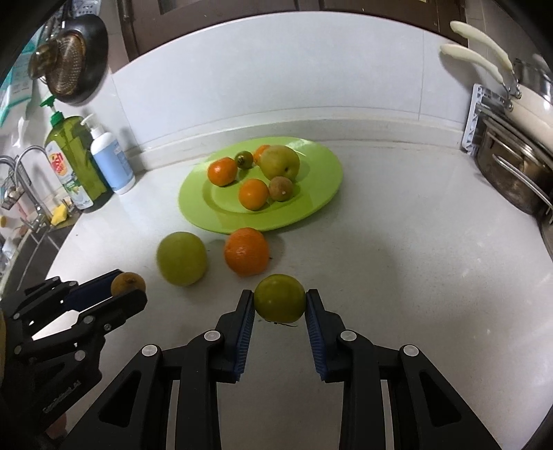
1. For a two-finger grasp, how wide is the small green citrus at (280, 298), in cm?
around 2.9 cm
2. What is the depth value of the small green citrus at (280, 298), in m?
around 0.108 m
